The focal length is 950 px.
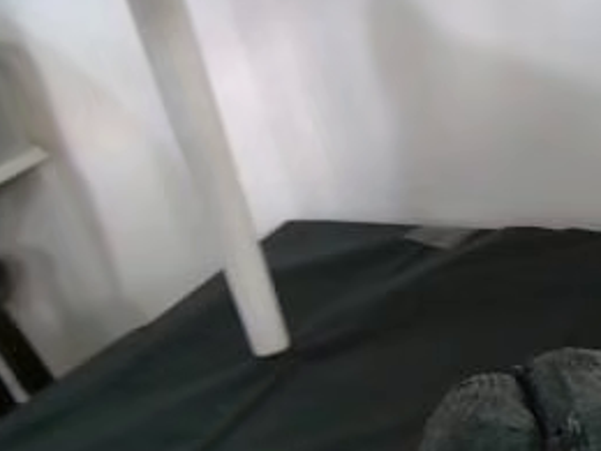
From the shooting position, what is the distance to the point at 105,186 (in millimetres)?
1061

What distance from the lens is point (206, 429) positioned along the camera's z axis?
2.174 feet

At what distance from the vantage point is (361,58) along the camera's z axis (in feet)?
2.61

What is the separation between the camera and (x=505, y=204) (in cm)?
76.5

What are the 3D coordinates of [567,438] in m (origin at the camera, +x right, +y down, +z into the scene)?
(0.022, 0.017, 0.073)

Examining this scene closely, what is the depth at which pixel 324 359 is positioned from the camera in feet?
2.30

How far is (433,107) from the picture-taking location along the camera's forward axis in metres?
0.77

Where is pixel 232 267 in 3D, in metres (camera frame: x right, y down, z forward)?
(-0.046, 0.030, 0.687)

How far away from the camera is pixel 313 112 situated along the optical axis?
84.7cm

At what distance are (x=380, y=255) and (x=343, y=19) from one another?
0.20m

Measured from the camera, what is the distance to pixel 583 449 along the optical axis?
2.80 inches

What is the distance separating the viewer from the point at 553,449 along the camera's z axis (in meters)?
0.07

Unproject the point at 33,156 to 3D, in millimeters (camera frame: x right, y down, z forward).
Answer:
(-275, -71, 1060)
